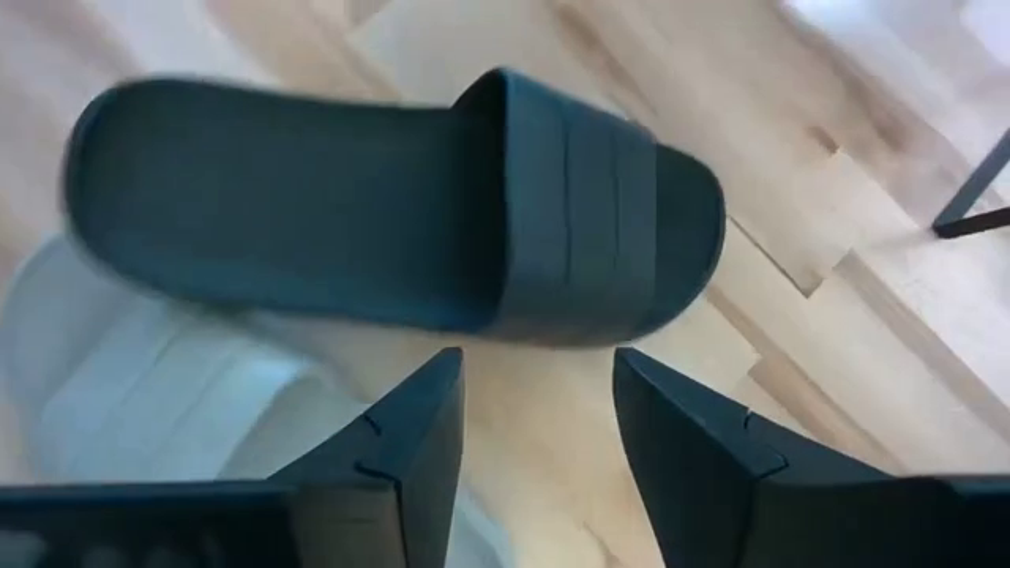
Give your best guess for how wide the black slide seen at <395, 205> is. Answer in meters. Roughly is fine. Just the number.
0.09
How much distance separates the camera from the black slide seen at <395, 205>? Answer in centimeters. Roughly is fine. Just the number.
21
